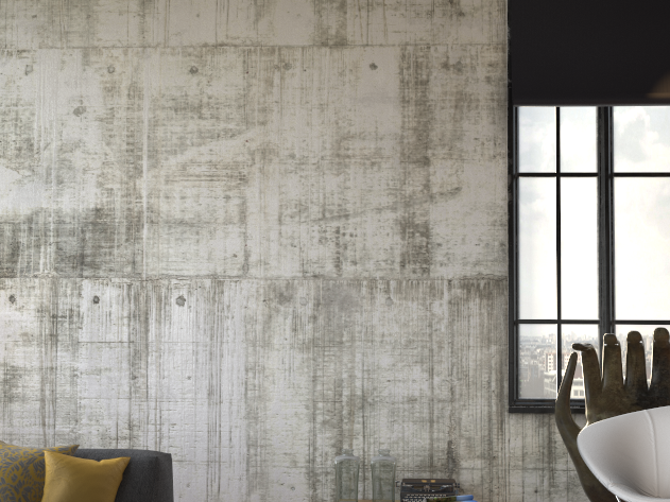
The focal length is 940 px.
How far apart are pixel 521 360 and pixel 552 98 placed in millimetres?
1812

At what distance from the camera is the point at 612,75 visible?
6584 millimetres

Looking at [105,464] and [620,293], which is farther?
[620,293]

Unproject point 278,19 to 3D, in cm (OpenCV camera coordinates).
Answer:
(-40, -164, 683)

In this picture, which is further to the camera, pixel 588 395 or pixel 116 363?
pixel 116 363

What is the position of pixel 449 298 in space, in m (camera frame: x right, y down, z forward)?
(0.79, 0.33, 6.47)

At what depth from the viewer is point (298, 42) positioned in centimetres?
679

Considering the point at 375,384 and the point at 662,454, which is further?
the point at 375,384

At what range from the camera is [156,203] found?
264 inches

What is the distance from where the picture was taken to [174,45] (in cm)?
685

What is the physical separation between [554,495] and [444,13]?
135 inches

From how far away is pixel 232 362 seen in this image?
257 inches

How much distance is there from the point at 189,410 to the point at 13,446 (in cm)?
253

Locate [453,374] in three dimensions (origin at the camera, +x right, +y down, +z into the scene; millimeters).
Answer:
(816, 845, 6401)

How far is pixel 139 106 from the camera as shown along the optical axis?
6.81 m

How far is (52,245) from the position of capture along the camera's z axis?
671 cm

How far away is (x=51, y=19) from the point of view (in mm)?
6939

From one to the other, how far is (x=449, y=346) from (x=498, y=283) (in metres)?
0.55

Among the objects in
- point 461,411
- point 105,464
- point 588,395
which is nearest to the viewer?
point 105,464

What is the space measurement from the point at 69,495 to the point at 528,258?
3815 mm

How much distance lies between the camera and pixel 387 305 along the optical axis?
256 inches

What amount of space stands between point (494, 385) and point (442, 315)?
0.60 m

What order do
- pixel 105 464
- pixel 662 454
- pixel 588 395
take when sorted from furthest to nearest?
pixel 588 395, pixel 662 454, pixel 105 464
